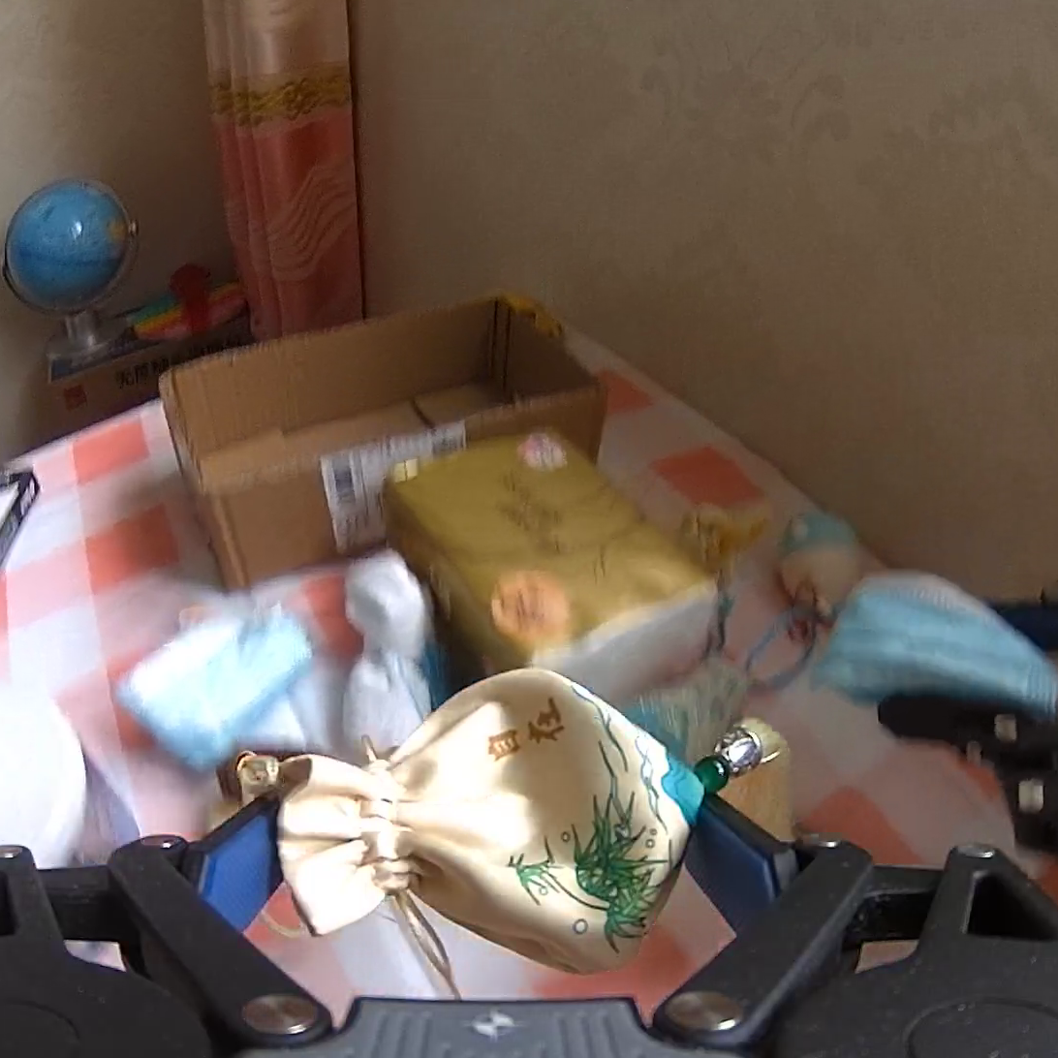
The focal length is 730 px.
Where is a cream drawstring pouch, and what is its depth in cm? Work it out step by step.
Pixel: (525, 812)
Opposite edges: (279, 779), (686, 840)
Size in the image = √((686 - 279)² + (840 - 779)²) = 412 px
Real size ≈ 7.6 cm
Depth = focal length · real size / size in the image = 730 · 7.6 / 412 = 13.5 cm
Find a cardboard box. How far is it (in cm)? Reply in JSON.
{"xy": [288, 432], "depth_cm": 44.1}
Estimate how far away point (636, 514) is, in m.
0.31
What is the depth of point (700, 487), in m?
0.42
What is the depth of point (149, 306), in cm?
103.4
